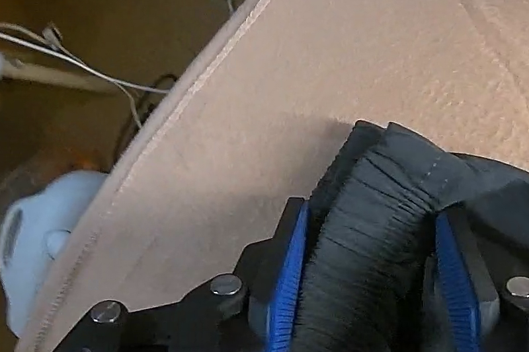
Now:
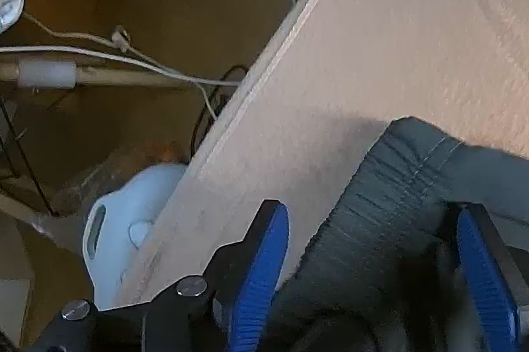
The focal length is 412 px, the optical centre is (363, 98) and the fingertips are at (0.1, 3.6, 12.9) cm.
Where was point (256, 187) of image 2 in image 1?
[195, 191]
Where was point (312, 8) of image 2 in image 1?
out of view
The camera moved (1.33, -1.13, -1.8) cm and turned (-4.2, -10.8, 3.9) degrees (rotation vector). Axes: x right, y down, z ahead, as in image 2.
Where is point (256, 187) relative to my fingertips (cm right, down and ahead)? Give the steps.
In image 1: (195, 191)
Lens distortion: too large to triangulate
Estimated depth ≈ 15.8 cm
Right of the camera ≈ -4.3 cm
Down from the camera ≈ 3.6 cm
Offset = (right, down, depth) - fingertips = (-4.3, 3.6, 15.8) - (0.1, 3.6, 12.9) = (-4.4, 0.0, 2.9) cm
Would closing now pinch that exact spot? no
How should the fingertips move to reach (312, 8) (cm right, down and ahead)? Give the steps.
In image 1: out of view, so can't triangulate
Estimated depth ≈ 16.7 cm
Right of the camera = (x - centre x) · depth / focal length = (312 - 363) · 16.7 / 412 = -2.1 cm
Down from the camera = (y - centre y) · depth / focal length = (8 - 98) · 16.7 / 412 = -3.6 cm
Offset = (right, down, depth) - fingertips = (-2.1, -3.6, 16.7) - (0.1, 3.6, 12.9) = (-2.2, -7.2, 3.8) cm
Would closing now pinch that exact spot? no
